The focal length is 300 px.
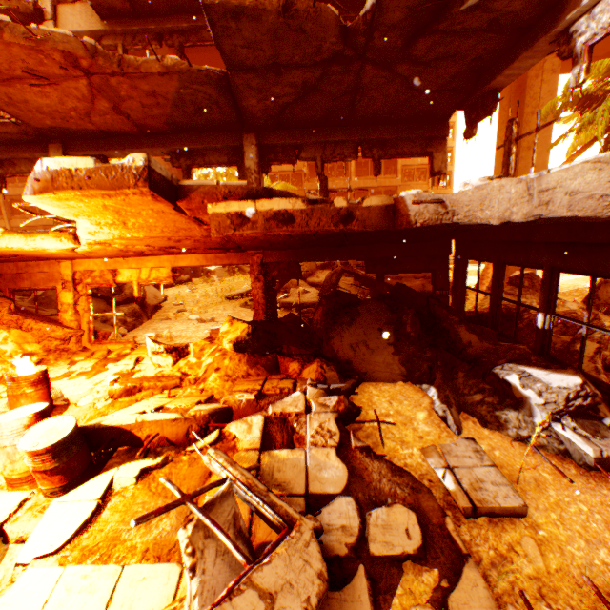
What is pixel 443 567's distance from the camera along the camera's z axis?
2.77m

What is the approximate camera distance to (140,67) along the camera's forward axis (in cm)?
561

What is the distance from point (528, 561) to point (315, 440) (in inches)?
89.8

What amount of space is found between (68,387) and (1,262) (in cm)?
439

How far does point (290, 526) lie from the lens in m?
2.68

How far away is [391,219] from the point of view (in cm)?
333

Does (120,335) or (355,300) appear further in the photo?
(120,335)

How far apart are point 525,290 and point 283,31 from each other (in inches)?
372

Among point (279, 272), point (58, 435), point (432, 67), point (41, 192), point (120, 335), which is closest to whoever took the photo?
point (41, 192)

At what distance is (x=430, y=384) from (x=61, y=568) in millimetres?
5075

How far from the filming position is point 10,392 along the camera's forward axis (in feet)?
16.2

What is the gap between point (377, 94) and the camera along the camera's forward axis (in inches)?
256

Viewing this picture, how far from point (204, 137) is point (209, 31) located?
3020 mm

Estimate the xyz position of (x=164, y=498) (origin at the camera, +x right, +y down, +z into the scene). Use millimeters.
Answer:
(-1568, 2153, 3402)

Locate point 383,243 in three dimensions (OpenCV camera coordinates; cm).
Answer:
(202, -158, 782)

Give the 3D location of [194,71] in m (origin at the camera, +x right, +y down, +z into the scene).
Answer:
(-2.07, -4.38, 5.74)

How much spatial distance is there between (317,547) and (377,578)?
2.45ft

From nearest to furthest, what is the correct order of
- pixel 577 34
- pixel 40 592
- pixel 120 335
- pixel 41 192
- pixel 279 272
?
pixel 40 592 → pixel 41 192 → pixel 577 34 → pixel 279 272 → pixel 120 335

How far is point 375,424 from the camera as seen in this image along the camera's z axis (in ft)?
14.5

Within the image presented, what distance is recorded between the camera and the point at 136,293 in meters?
8.16

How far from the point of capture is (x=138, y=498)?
134 inches

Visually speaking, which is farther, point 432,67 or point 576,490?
point 432,67

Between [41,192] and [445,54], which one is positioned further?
[445,54]
